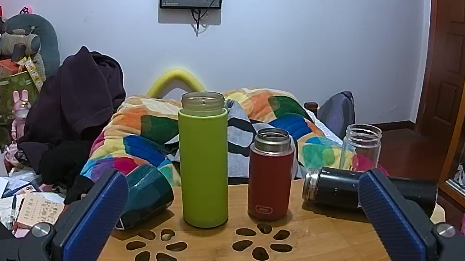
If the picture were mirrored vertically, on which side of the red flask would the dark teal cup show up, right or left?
left
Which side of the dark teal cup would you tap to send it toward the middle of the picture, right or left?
left
